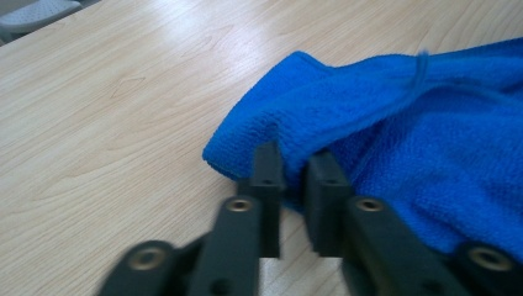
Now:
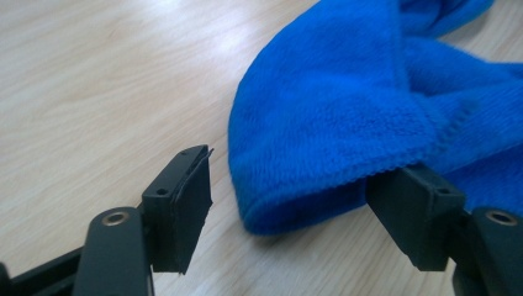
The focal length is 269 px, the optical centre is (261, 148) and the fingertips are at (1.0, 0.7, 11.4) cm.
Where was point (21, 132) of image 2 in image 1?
[21, 214]
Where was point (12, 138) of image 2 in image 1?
[12, 221]
